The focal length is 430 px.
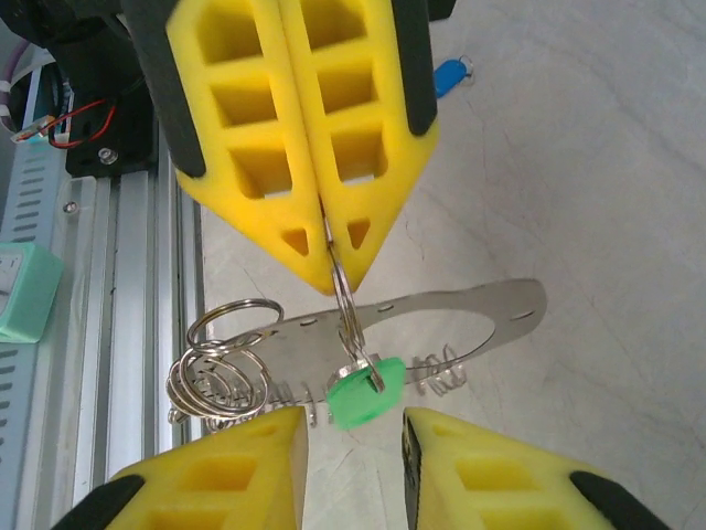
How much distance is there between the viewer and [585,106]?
1.175 ft

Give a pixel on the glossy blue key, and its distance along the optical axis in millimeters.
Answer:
[448,76], 368 millimeters

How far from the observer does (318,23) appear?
79 millimetres

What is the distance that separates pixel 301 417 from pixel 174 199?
0.950 ft

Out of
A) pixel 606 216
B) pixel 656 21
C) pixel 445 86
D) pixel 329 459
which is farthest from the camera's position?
pixel 656 21

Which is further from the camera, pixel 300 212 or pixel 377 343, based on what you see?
pixel 377 343

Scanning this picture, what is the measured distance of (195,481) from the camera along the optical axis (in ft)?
0.225

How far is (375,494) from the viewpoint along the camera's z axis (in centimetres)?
24.1

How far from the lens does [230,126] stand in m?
0.082

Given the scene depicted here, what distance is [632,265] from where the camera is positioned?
0.967 feet

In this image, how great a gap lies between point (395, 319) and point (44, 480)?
0.229 meters

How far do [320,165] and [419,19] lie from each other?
0.103ft

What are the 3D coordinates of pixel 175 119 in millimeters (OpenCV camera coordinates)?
(-31, -27, 78)

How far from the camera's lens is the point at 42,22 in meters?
0.286

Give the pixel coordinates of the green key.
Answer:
(355, 403)

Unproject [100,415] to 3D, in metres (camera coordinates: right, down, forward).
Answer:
(-0.152, 0.092, 0.265)

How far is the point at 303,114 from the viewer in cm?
8.1

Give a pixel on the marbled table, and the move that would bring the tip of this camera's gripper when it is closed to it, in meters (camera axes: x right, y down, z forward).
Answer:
[574,167], offset (0.173, -0.112, 0.239)

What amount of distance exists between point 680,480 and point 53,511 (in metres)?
0.351

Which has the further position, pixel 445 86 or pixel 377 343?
pixel 445 86
